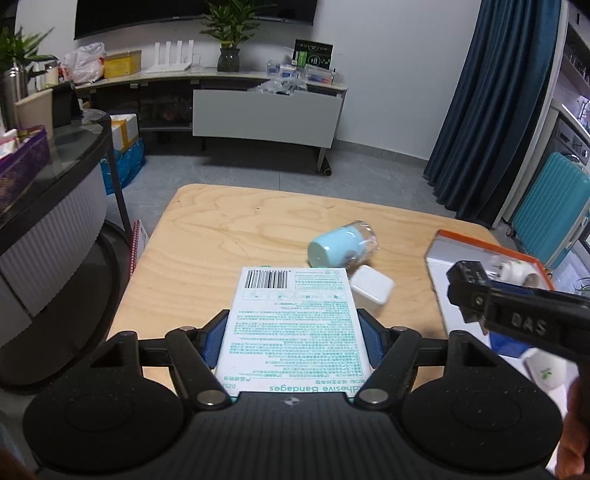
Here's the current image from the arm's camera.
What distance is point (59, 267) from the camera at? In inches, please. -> It's 14.1 in away.
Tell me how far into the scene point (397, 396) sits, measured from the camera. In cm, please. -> About 6.1 cm.
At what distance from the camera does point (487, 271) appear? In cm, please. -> Point (487, 271) sits about 34.9 cm away.
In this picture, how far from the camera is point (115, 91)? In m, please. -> 0.928 m, roughly.
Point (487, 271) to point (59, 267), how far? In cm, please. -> Straight line: 71.4 cm.
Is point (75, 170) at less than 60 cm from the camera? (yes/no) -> Yes
